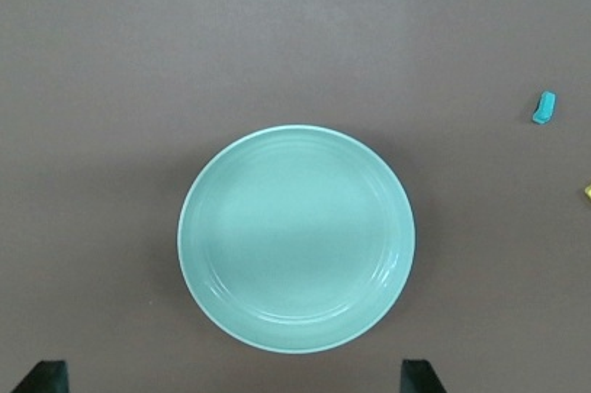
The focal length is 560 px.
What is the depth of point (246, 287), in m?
0.491
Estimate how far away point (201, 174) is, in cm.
45.6
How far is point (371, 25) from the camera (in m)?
0.465
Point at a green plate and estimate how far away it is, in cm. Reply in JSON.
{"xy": [298, 229], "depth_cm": 48.6}
